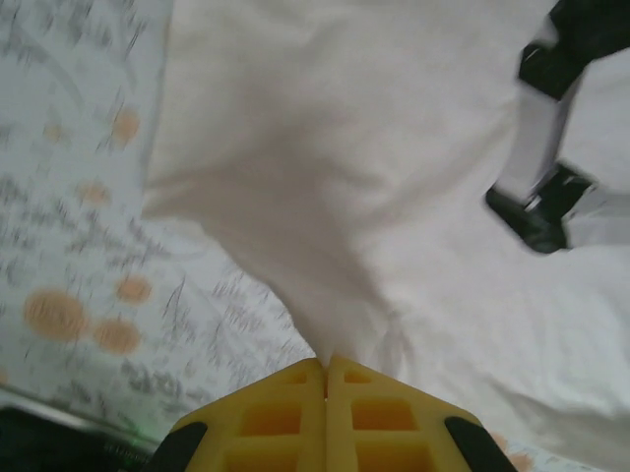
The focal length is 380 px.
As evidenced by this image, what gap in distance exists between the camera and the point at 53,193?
23.1 centimetres

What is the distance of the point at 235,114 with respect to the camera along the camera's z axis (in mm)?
227

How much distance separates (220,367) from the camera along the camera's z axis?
28.1 cm

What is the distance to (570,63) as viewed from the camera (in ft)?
0.780

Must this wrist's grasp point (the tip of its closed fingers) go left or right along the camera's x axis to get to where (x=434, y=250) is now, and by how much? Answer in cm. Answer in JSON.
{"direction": "right", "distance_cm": 8.0}

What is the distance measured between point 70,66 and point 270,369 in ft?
0.760

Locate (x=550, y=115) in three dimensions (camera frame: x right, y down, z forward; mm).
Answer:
(152, -79, 248)

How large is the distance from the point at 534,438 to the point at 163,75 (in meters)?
0.405

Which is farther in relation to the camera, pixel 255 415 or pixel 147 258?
pixel 147 258

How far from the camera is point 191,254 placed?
252mm

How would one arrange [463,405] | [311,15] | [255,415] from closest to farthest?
[255,415] → [311,15] → [463,405]

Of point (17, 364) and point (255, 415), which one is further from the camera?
point (17, 364)

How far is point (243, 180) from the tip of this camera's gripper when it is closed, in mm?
169

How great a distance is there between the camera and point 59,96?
215mm

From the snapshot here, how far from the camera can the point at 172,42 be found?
8.35 inches

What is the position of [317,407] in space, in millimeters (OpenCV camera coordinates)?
(0, 30, 67)

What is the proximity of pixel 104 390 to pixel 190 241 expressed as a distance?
0.135 metres

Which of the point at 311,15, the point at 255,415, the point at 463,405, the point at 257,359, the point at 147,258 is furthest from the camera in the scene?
the point at 463,405

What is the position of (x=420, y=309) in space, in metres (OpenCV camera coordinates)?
(0.076, 0.054, 0.283)

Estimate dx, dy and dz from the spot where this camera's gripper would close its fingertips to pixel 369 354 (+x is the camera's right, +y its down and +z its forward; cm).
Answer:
(3.5, 5.0, 17.9)

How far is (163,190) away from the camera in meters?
0.235

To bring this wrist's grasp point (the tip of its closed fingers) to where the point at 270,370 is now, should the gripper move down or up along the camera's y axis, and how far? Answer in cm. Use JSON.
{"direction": "down", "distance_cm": 6.6}

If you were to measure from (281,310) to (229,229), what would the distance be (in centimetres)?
6.9

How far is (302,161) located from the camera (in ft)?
0.785

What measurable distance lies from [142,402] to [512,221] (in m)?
0.301

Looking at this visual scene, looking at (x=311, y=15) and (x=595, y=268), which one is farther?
(x=595, y=268)

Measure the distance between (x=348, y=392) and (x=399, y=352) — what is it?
0.232 meters
